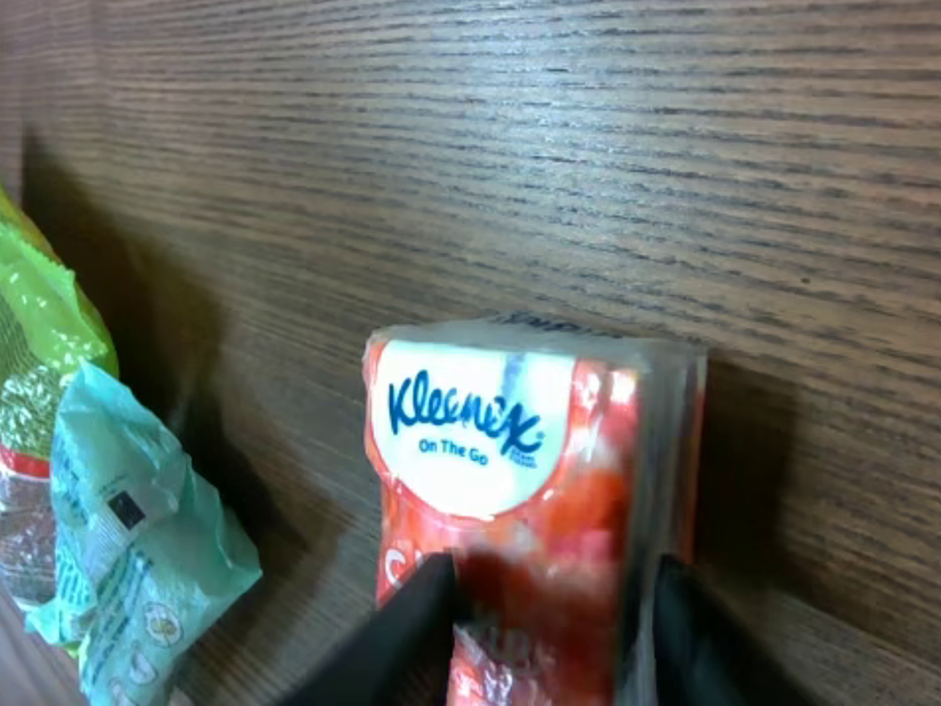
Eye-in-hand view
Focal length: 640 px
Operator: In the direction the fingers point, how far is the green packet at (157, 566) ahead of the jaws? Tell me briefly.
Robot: 48 mm from the fingertips.
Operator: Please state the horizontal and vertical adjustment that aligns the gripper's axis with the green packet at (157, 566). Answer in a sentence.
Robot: The gripper should go 98 mm to the left and 43 mm down.
